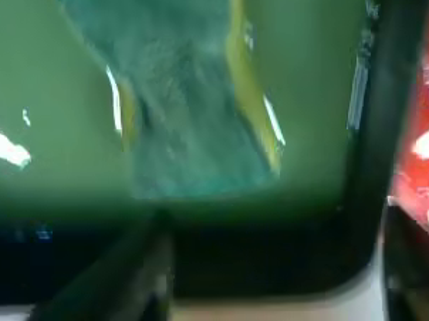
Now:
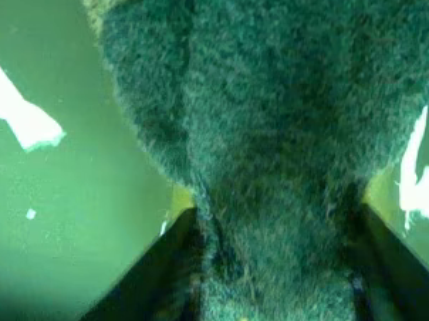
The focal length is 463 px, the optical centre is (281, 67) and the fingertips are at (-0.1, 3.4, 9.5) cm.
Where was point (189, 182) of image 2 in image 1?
[122, 73]
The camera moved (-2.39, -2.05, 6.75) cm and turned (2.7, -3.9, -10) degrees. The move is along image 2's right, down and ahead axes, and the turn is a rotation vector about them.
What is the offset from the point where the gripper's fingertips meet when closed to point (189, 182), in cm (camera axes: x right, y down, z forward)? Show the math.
Same point in image 1: (122, 73)
Lens distortion: small
Without the rotation = (122, 73) rotated by (-2.7, 3.9, 10) degrees = (156, 70)
Shift in y = 70 - 182 = -112 px
Pixels from centre = 70 - 67 = 3 px
Depth = (focal length × move down - pixels from centre × move ahead) / shift = (463 × (-2.05) - 3 × 6.75) / (-112) = (-949.15 - 20.25) / (-112) = -969.4 / (-112) = 8.7 cm
Right of the camera = (x - centre x) × depth / focal length = (189 - 281) × 8.7 / 463 = -1.7 cm
Down from the camera = (y - centre y) × depth / focal length = (182 - 67) × 8.7 / 463 = 2.2 cm
From the fingertips = (right, down, depth) - fingertips = (-1.7, 2.2, 8.7) - (-0.1, 3.4, 9.5) = (-1.6, -1.2, -0.8) cm
Between the fingers? maybe
